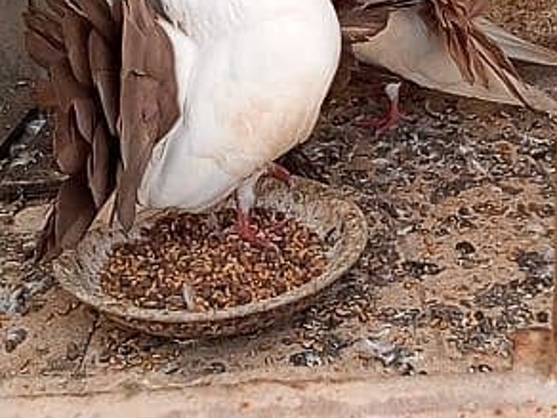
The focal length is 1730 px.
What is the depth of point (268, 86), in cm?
127.6
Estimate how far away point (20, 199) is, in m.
1.58
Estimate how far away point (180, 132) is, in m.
1.31
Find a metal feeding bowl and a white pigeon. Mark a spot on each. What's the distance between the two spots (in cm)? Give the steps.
Metal feeding bowl: pixel (237, 317), depth ≈ 124.7 cm
White pigeon: pixel (166, 58), depth ≈ 129.3 cm
Offset across the image ≈ 19.7 cm
Depth offset = 129.3 − 124.7 = 4.6 cm
Total distance = √(offset across the image² + depth offset²) = √(19.7² + 4.6²) = 20.2 cm
